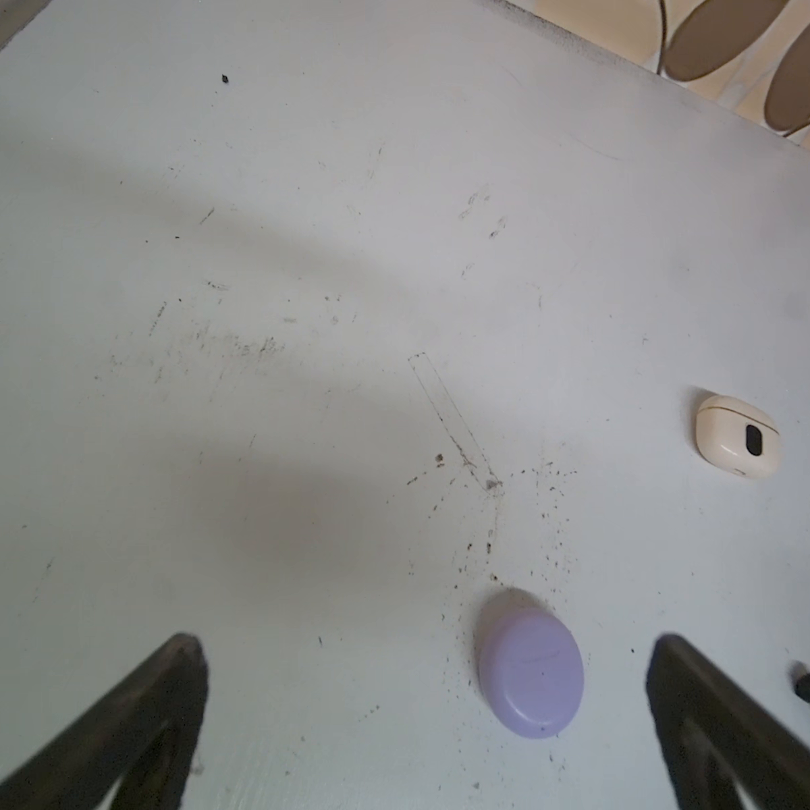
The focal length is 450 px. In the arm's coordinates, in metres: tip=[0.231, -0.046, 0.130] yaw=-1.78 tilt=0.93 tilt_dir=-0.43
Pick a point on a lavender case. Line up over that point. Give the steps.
Lavender case: pixel (531, 675)
Where the gripper would land: (345, 645)
Gap right in the picture ~ 0.079 m
Gap up in the picture ~ -0.012 m
Picture right, in the arm's axes = (cos(yaw), sin(yaw)) = (cos(-1.78), sin(-1.78)) = (-0.208, -0.978)
Picture up, in the arm's axes = (-sin(yaw), cos(yaw)) = (0.978, -0.208)
Move = gap right * picture right + gap up * picture up = 0.079 * (-0.208, -0.978) + (-0.012) * (0.978, -0.208) = (-0.028, -0.075) m
New position = tip + move = (0.231, -0.046) + (-0.028, -0.075) = (0.203, -0.121) m
Length of the move = sqrt((-0.028)**2 + (-0.075)**2) = 0.080 m
Lined up before the move (within 0.02 m)? 0.080 >= 0.02, so no
